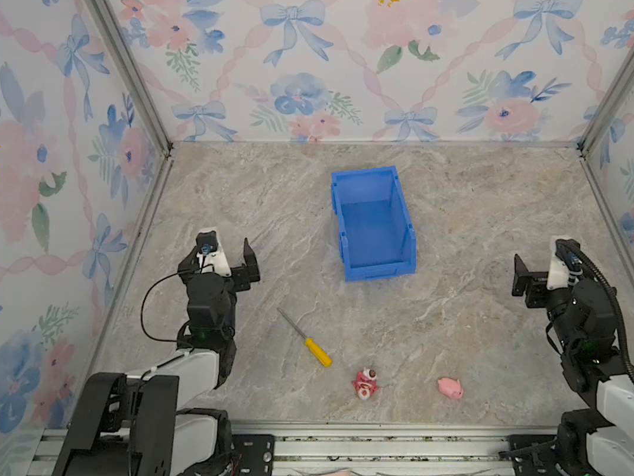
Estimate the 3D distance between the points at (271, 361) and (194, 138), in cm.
67.4
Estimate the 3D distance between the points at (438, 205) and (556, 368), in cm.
43.4
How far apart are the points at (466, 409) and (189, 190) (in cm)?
80.8
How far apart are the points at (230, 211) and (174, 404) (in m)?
0.647
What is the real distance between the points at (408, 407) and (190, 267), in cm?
47.2
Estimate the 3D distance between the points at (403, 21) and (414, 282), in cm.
57.9
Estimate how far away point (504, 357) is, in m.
0.869
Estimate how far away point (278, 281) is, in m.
0.970
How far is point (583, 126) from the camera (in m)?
1.221
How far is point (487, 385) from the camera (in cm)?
84.0
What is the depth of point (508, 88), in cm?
112.1
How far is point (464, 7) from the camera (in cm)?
96.2
